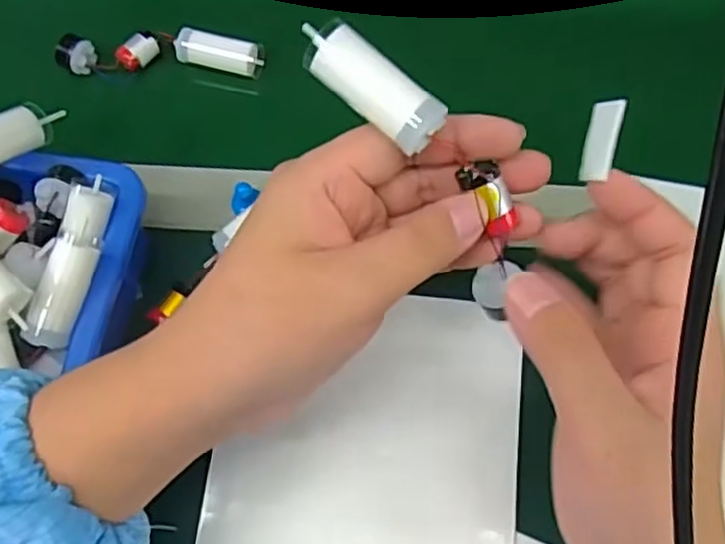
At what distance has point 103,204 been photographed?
0.33m

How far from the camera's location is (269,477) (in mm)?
347

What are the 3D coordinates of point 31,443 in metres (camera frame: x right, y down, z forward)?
(-0.109, 0.056, 0.232)

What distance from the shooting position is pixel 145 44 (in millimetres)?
449

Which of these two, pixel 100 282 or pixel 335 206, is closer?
pixel 335 206

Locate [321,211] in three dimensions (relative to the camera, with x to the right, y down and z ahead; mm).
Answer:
(-15, -22, 250)

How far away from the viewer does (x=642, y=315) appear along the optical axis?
269 millimetres

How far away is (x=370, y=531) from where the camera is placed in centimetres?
33.7

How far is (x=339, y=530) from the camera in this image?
1.108 feet

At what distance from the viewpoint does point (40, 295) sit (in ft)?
1.02

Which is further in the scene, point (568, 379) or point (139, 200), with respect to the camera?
point (139, 200)

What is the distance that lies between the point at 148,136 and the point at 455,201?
29.5cm

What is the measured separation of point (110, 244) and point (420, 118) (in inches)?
6.77

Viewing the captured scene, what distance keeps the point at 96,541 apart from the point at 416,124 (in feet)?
0.58

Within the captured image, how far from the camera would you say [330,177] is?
25.1cm

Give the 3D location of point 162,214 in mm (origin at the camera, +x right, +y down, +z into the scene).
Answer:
(-116, -33, 407)

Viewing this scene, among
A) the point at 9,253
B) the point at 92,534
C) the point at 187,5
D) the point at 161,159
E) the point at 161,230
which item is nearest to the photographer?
the point at 92,534

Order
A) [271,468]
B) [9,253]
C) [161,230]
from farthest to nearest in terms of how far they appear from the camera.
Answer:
[161,230], [271,468], [9,253]

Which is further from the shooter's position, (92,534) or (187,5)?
(187,5)

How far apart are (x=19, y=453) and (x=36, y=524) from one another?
24 mm

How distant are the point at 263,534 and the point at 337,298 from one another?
0.16 metres

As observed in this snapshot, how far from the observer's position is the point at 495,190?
256 mm

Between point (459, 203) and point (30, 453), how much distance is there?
170 millimetres
